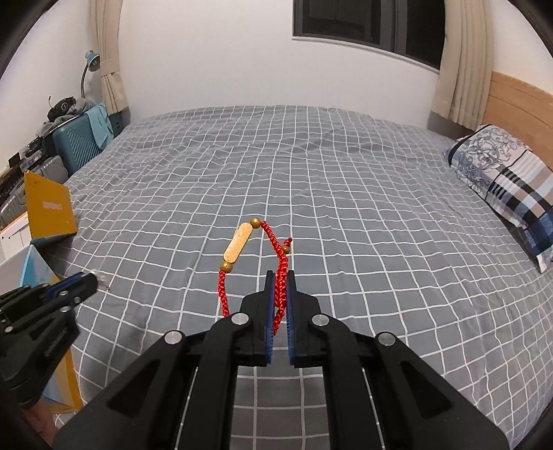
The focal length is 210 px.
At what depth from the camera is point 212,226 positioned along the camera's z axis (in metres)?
0.380

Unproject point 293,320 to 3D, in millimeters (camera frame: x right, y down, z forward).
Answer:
(5, 39, 82)

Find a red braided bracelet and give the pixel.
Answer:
(276, 249)

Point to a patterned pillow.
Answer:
(508, 183)

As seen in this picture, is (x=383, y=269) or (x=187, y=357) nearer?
(x=187, y=357)

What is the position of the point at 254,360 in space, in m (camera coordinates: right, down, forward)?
(-0.010, 0.048, 0.065)

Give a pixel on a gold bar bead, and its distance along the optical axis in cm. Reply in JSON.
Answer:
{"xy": [237, 248], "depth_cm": 13.2}

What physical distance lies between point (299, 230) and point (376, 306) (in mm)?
187

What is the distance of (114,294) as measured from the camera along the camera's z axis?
23.9 centimetres

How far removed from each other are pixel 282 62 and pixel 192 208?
0.828m

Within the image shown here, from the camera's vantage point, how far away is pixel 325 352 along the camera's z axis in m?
0.066

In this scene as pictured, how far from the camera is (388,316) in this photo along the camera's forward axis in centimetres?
24.2

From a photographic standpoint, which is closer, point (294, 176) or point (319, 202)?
point (319, 202)

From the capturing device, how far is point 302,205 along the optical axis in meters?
0.444

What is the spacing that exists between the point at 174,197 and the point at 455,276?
61.5 centimetres

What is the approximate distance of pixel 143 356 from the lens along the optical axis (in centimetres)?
5.2

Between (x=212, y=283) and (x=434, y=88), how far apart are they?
4.296 feet

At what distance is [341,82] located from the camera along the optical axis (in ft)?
2.704

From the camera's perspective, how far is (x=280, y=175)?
54.8 centimetres

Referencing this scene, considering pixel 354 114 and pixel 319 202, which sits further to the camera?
pixel 354 114
